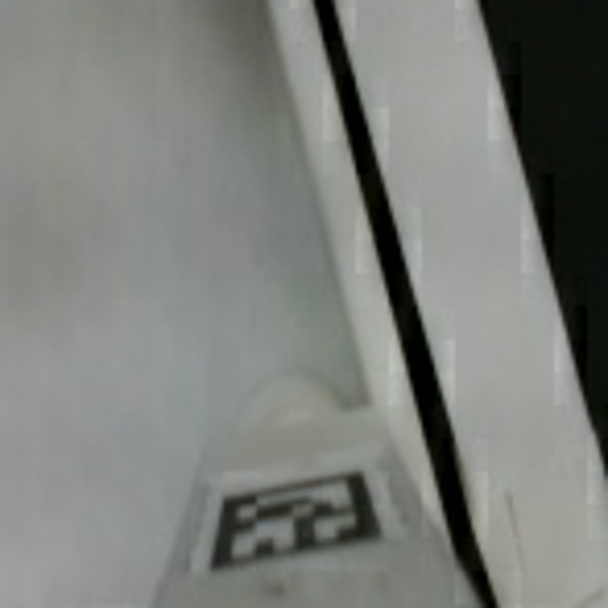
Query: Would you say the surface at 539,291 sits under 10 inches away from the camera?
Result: Yep.
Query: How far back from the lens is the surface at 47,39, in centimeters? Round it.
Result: 14 centimeters.
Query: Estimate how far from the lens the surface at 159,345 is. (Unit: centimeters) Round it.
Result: 15 centimeters.
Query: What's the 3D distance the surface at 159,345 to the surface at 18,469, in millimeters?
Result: 39 millimeters.
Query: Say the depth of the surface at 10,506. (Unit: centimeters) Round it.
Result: 15 centimeters.
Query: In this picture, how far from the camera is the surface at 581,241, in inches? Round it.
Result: 5 inches.
